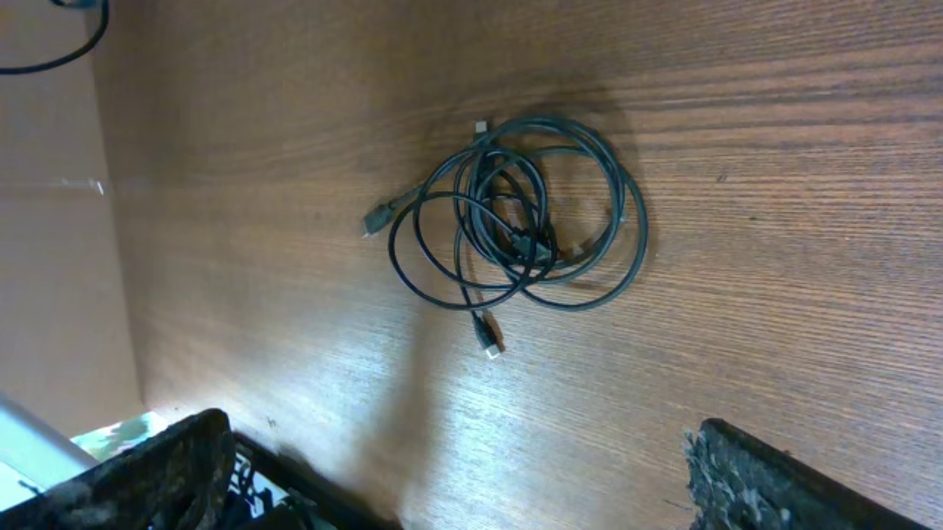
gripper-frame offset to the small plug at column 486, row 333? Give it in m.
Right: 0.012 m; down: 0.104 m; forward: 0.201 m.
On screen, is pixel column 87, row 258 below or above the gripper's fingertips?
Above.
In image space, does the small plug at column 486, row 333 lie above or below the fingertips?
Above.
